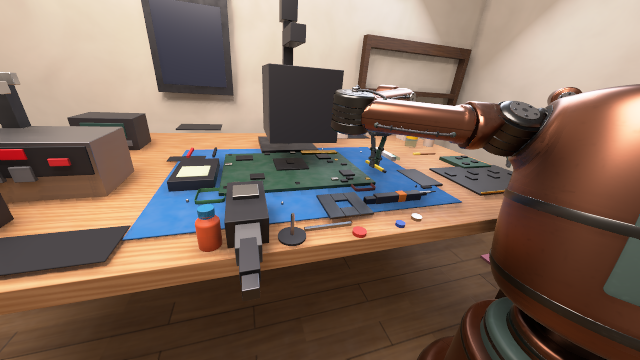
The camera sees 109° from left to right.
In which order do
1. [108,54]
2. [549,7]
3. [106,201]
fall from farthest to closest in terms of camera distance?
[549,7] → [108,54] → [106,201]

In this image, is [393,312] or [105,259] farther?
[393,312]

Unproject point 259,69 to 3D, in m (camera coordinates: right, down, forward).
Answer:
(-0.433, -0.790, 1.654)

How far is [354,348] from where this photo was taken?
1039mm

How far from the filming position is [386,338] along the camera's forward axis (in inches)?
42.90

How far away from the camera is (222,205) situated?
2.149 ft

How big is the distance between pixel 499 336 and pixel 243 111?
5.871 ft

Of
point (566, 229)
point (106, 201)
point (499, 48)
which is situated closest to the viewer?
point (566, 229)

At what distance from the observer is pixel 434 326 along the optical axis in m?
1.162

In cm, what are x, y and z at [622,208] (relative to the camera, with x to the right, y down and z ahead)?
(48.2, 4.5, 36.8)

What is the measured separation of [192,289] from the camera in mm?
1258

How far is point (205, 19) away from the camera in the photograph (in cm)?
139.1

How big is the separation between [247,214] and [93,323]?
119.4 cm

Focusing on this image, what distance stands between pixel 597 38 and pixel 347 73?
4.915 feet

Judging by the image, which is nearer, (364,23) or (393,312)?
(393,312)

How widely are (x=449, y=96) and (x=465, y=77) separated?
259 mm

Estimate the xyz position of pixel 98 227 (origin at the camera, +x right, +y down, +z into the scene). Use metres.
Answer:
(-0.519, 0.111, 0.542)

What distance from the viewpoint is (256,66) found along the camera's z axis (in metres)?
1.641

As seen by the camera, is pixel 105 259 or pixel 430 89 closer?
pixel 105 259

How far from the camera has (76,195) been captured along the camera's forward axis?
64.0 cm

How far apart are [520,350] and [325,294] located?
2.919ft

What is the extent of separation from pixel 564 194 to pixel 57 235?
1014 millimetres

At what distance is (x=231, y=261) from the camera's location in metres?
0.486
